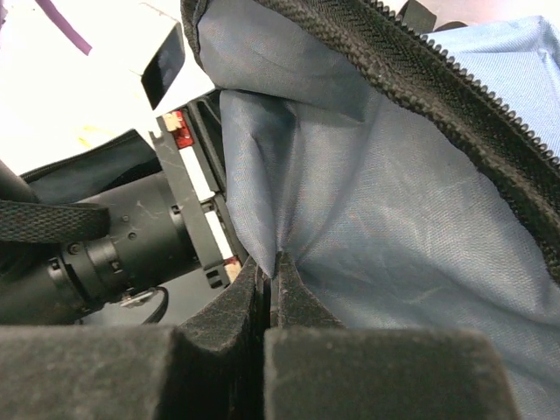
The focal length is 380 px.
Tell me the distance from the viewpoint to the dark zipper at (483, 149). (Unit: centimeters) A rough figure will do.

11 cm

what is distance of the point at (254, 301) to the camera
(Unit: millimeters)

96 mm

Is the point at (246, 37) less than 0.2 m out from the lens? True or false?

true

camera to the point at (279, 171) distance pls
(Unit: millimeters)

169 mm

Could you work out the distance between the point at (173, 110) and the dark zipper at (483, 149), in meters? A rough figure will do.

0.14 m

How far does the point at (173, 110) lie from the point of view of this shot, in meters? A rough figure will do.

0.19 m

